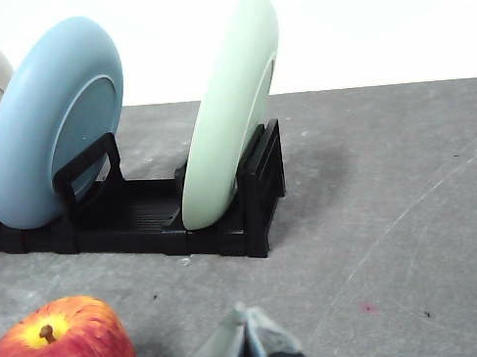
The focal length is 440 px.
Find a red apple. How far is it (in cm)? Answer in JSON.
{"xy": [65, 353], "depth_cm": 21.6}
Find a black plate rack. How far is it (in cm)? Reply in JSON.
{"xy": [122, 221], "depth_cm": 44.2}
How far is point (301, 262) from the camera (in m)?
0.354
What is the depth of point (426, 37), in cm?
67.0
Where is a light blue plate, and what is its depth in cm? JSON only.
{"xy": [52, 122], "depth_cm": 33.7}
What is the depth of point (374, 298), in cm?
30.7
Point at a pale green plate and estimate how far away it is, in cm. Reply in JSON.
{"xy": [231, 108], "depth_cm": 28.5}
